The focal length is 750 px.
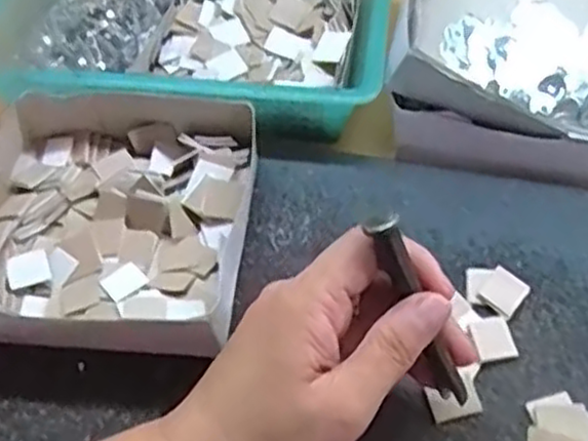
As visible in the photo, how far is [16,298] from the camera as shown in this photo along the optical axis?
0.365 m

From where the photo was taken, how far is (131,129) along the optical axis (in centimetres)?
41.0

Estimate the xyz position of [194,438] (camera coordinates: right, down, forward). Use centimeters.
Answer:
(-3.6, 8.0, 27.4)

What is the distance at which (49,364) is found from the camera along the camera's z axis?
35.1cm

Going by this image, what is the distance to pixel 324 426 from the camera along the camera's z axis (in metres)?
0.270

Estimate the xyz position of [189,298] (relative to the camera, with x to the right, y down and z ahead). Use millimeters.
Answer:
(-50, 37, 355)

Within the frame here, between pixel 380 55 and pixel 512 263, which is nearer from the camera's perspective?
pixel 512 263

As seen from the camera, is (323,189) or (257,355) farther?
(323,189)

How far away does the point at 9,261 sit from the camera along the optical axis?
1.214 feet

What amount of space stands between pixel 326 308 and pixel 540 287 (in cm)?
14.4

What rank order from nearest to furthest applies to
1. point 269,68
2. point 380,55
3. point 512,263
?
point 512,263
point 380,55
point 269,68

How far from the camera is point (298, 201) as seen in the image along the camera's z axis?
407 millimetres

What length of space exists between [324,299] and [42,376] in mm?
156

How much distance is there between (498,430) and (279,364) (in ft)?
0.391

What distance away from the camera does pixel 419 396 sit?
340 mm

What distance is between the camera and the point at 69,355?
35.2 cm

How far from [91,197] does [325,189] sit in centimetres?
12.6

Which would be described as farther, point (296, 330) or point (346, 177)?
point (346, 177)

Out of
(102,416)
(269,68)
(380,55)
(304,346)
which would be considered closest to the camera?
(304,346)

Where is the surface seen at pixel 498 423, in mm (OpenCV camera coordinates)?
(90, 90, 334)

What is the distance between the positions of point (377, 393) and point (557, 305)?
0.134 meters

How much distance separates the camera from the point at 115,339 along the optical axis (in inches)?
13.21

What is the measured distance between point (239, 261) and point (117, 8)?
0.207m
